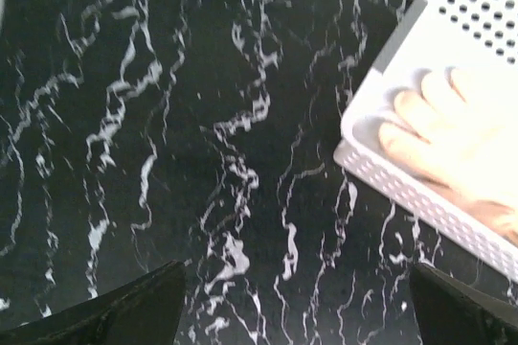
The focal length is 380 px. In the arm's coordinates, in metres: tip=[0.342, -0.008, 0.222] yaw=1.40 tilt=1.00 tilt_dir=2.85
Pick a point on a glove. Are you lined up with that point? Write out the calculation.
Glove: pixel (464, 146)
Where the gripper would land if lowered straight down: (259, 268)
Offset right in the image ≈ 0.202 m
Offset up in the image ≈ 0.123 m
Image right, in the arm's axes = (cos(yaw), sin(yaw)) = (cos(1.40), sin(1.40)) = (0.170, 0.985)
Image up, in the arm's axes = (-sin(yaw), cos(yaw)) = (-0.985, 0.170)
Move = offset right × image right + offset up × image up = 0.202 × (0.170, 0.985) + 0.123 × (-0.985, 0.170) = (-0.087, 0.220) m
Goal = tip + move = (0.342, -0.008) + (-0.087, 0.220) = (0.255, 0.212) m
Distance to move = √((-0.087)² + 0.220²) = 0.237 m
Lined up (within 0.02 m)? 0.237 ≥ 0.02, so no
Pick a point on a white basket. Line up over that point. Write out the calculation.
White basket: pixel (505, 33)
Where the gripper would land if lowered straight down: (259, 268)
Offset right in the image ≈ 0.231 m
Offset up in the image ≈ 0.231 m
Image right, in the arm's axes = (cos(yaw), sin(yaw)) = (cos(1.40), sin(1.40)) = (0.170, 0.985)
Image up, in the arm's axes = (-sin(yaw), cos(yaw)) = (-0.985, 0.170)
Move = offset right × image right + offset up × image up = 0.231 × (0.170, 0.985) + 0.231 × (-0.985, 0.170) = (-0.188, 0.267) m
Goal = tip + move = (0.342, -0.008) + (-0.188, 0.267) = (0.154, 0.259) m
Distance to move = √((-0.188)² + 0.267²) = 0.327 m
Lined up before the move (within 0.02 m)? 0.327 ≥ 0.02, so no
